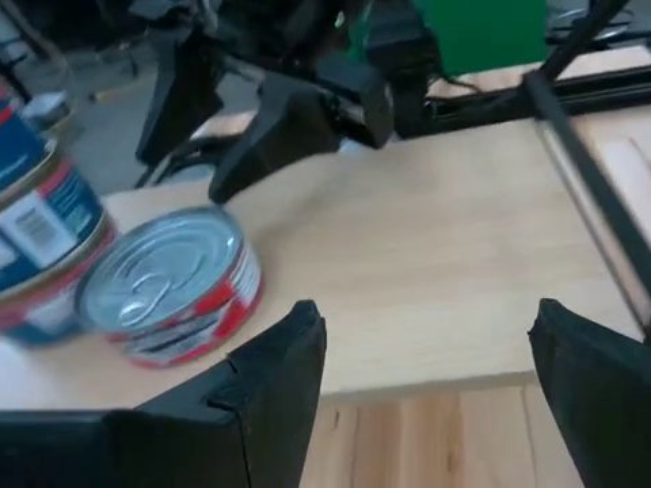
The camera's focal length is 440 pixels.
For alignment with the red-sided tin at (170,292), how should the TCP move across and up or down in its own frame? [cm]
To line the gripper up with the red-sided tin at (170,292) in its own frame, it should move 11.0 cm to the left and 3.2 cm down.

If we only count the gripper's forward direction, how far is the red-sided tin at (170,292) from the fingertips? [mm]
Something like 86 mm.

